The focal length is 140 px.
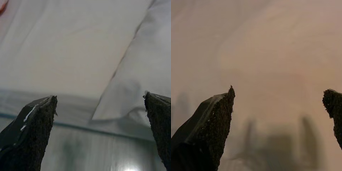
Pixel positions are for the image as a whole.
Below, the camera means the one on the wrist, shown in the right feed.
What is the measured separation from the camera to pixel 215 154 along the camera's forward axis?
7.3cm

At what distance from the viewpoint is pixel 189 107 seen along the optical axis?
0.769 feet

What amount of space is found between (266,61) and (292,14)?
9.5 cm

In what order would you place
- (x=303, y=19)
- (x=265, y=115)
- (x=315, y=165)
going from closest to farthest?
(x=315, y=165), (x=265, y=115), (x=303, y=19)

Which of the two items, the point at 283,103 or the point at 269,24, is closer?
the point at 283,103

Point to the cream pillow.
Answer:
[288,53]

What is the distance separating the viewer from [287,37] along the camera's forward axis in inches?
8.23

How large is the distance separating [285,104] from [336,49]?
0.318 ft

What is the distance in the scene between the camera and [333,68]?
17.0 centimetres

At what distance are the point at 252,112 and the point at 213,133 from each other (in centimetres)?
11.3

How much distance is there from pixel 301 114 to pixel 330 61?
0.253 ft

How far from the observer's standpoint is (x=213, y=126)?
0.072 m

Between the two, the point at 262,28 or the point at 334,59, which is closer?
the point at 334,59

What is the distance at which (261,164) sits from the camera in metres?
0.167

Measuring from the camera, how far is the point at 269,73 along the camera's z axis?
19.3 centimetres

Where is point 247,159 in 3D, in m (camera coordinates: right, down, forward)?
(-0.011, 0.089, 0.176)

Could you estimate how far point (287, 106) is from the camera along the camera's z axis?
170mm

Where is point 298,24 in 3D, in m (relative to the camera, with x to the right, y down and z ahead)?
(0.064, -0.093, 0.214)
